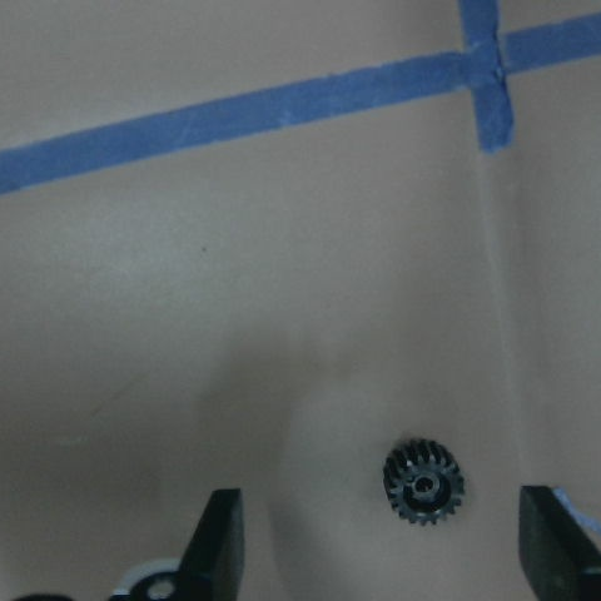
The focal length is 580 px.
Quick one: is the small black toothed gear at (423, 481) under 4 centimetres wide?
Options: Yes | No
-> Yes
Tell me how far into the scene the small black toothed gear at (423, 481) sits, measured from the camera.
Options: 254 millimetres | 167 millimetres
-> 167 millimetres
